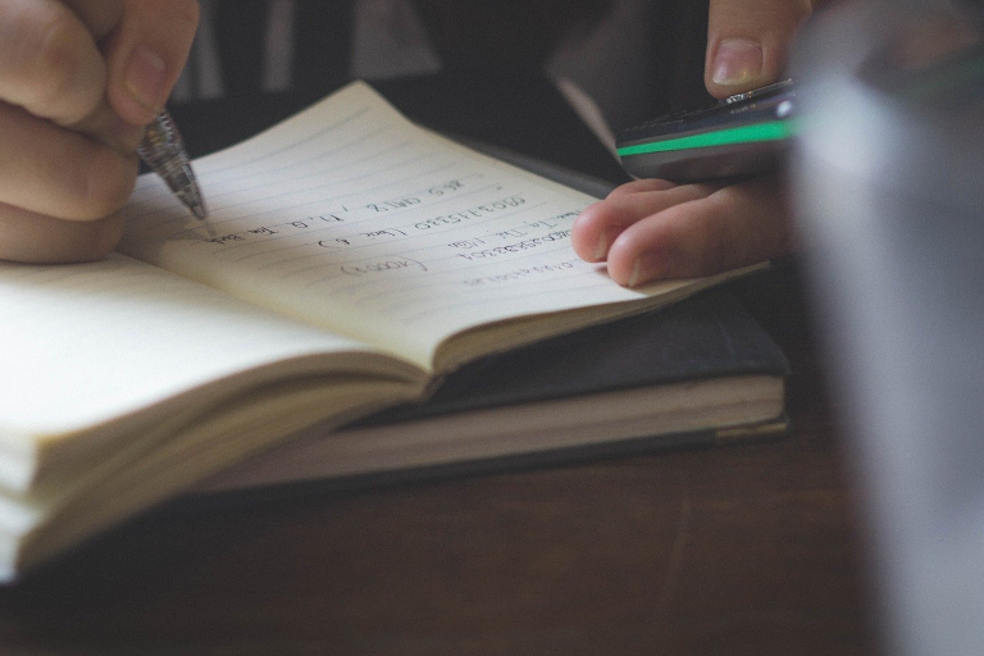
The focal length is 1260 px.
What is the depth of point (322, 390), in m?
0.232
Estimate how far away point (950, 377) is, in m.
0.159
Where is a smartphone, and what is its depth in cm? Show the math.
Position in the image: (714, 139)
Opposite edges: (622, 162), (796, 118)
Apparent size = √((796 - 622)² + (162 - 118)²) = 179 px
Physical size ≈ 4.0 cm
Distance = focal length · physical size / apparent size = 1260 · 4.0 / 179 = 28.2 cm
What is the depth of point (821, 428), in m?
0.254
